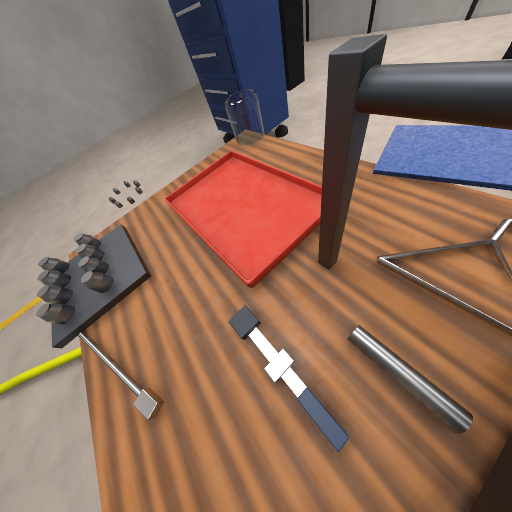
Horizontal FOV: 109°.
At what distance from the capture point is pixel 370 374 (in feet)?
1.022

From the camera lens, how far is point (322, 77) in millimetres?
3249

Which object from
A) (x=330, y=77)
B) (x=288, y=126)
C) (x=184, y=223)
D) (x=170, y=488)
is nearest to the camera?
(x=330, y=77)

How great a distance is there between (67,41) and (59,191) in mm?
3102

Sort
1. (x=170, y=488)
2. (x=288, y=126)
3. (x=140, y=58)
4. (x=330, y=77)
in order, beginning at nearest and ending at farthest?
(x=330, y=77) → (x=170, y=488) → (x=288, y=126) → (x=140, y=58)

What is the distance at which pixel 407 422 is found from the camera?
10.71 inches

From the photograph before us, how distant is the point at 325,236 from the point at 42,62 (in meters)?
6.754

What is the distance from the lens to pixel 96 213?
107.02 inches

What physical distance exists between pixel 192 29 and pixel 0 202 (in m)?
5.961

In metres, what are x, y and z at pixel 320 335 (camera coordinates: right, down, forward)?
(0.129, 0.159, 0.362)

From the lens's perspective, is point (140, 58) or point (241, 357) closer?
point (241, 357)

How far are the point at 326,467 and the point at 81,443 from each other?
1.727m

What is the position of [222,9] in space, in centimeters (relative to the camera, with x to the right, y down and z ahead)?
(-26.7, -196.8, 144.3)

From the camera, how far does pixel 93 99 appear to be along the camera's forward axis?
4316 mm

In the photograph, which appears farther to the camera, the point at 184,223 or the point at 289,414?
the point at 184,223

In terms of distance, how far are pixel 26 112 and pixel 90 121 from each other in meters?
1.043

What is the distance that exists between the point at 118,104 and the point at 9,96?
1.865 metres

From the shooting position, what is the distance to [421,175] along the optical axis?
1.599ft

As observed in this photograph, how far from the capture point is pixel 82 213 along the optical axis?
2.838 metres

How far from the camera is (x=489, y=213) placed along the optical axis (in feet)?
1.321

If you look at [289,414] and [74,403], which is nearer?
[289,414]

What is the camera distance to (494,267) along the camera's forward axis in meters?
0.347

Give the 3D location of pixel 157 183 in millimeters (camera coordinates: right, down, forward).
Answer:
(-1486, -1093, 2725)
